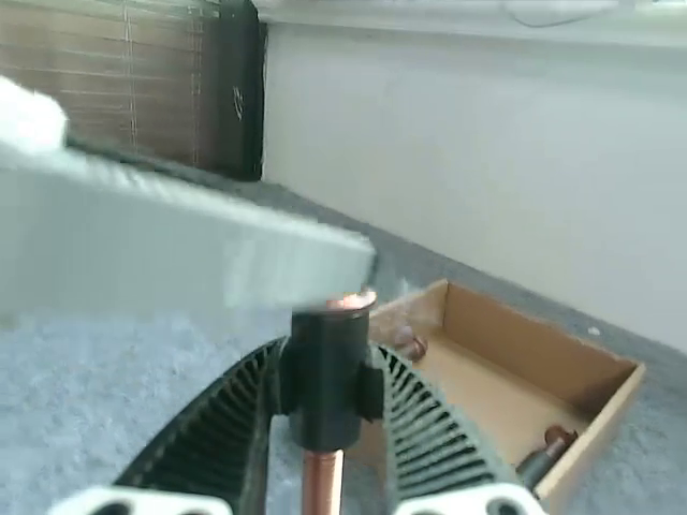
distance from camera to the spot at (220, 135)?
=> around 73.5 cm
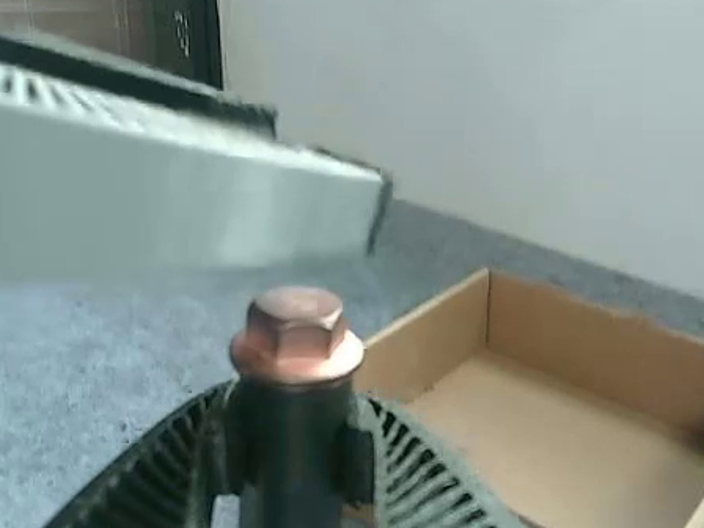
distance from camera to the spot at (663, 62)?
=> around 44.6 cm
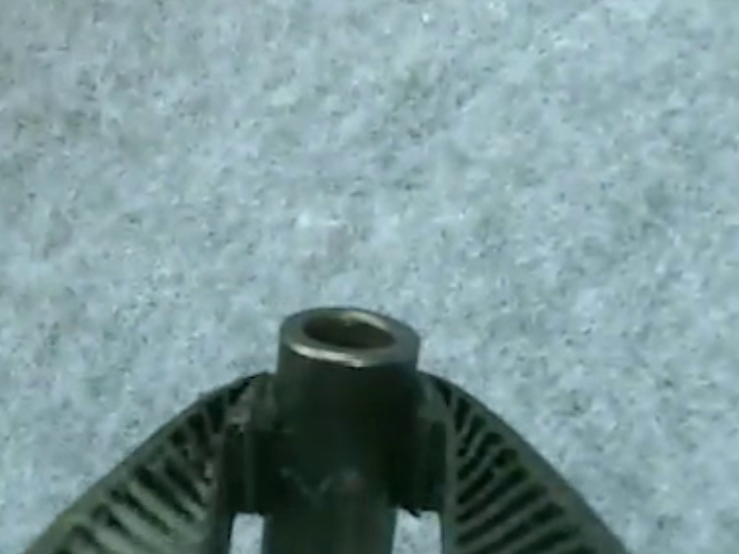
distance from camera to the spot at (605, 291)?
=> around 15.3 cm
